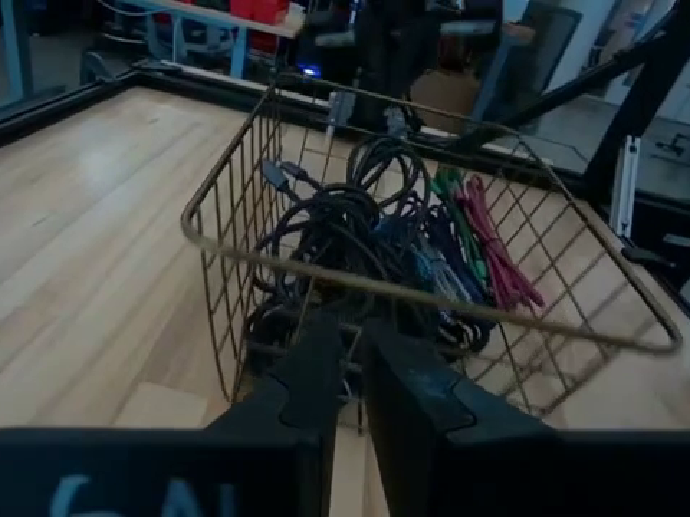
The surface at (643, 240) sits 30.7 inches from the camera.
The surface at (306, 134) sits 27.8 inches from the camera.
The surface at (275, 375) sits 2.9 inches from the camera.
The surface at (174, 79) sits 28.7 inches from the camera.
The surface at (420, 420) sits 2.7 inches from the camera.
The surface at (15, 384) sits 9.5 inches from the camera.
